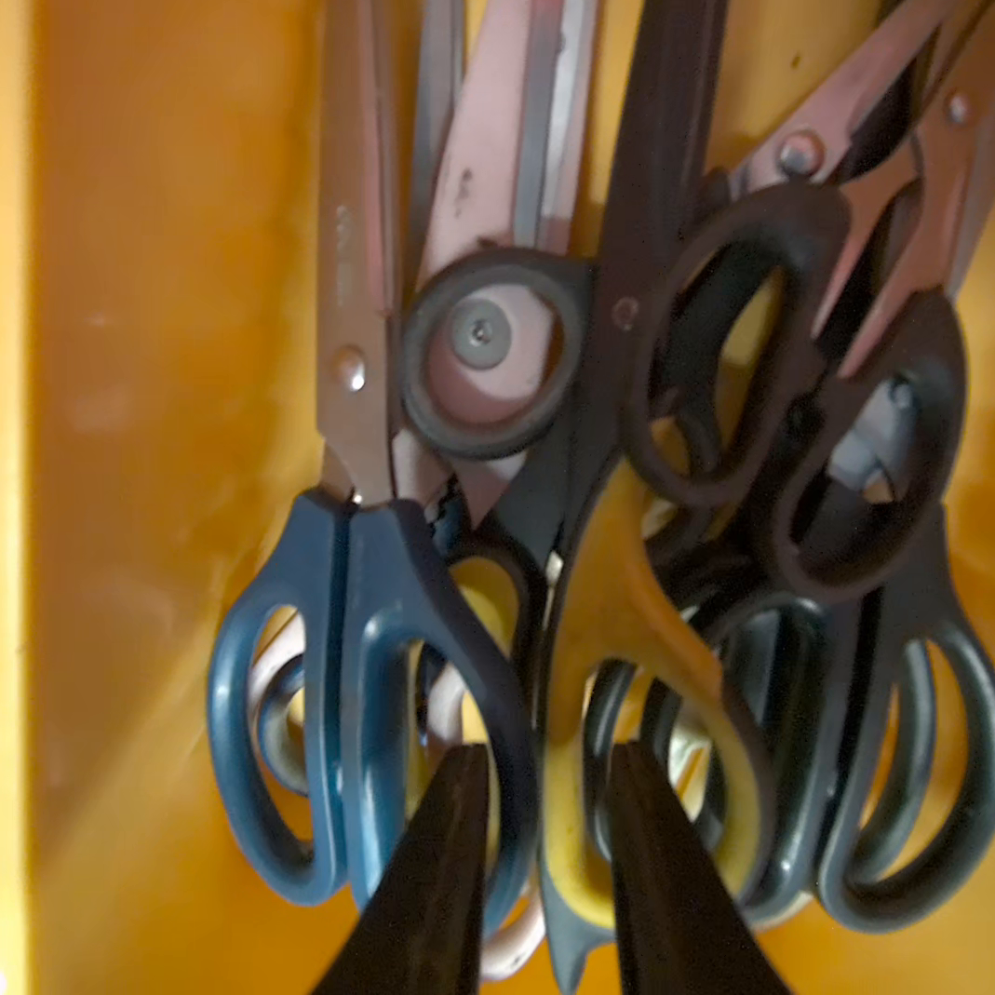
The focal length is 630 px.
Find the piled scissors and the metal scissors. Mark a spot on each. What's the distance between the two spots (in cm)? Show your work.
Piled scissors: pixel (542, 410), depth ≈ 9.9 cm
Metal scissors: pixel (356, 566), depth ≈ 9.6 cm
Offset across the image ≈ 3.6 cm
Depth offset = 9.9 − 9.6 = 0.3 cm
Straight-line distance = √(offset across the image² + depth offset²) = √(3.6² + 0.3²) = 3.6 cm
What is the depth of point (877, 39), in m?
0.10
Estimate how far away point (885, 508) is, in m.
0.10
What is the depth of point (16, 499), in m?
0.07
